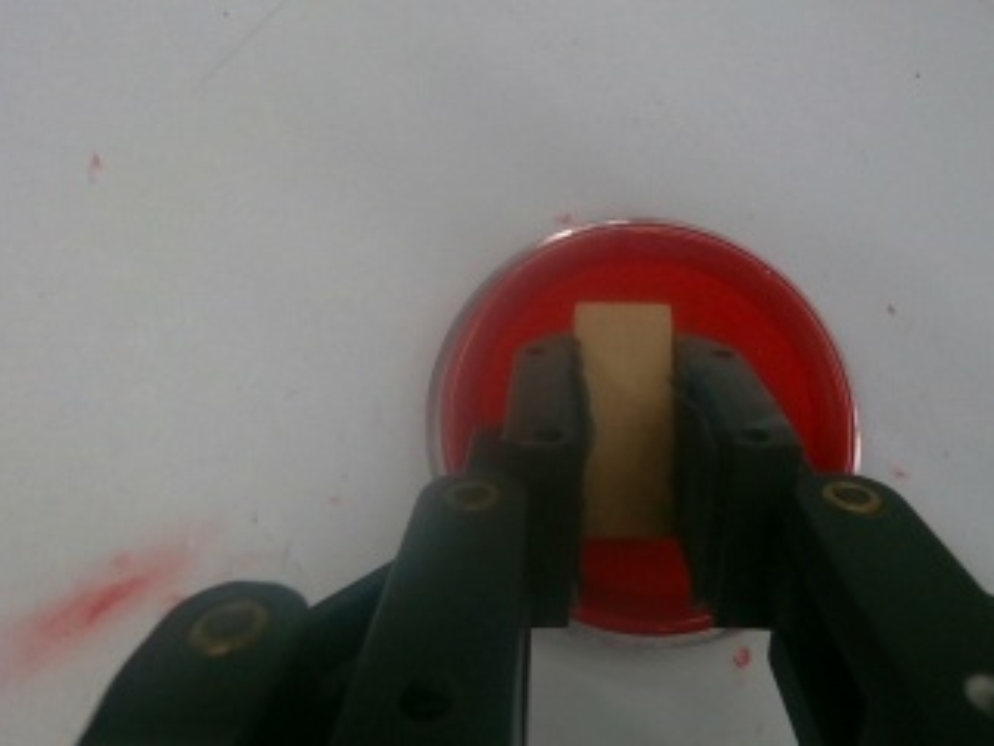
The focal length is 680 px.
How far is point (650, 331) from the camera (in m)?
0.10
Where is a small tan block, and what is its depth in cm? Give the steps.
Location: (625, 405)
Opposite edges: (622, 303), (622, 539)
Apparent span = 539 - 303 = 236 px
Real span ≈ 3.5 cm
Depth = focal length × real span / apparent span = 680 × 3.5 / 236 = 10.1 cm
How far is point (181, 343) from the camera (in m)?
0.13
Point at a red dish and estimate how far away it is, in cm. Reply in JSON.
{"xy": [781, 359], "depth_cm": 12.8}
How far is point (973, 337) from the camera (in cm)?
14.6
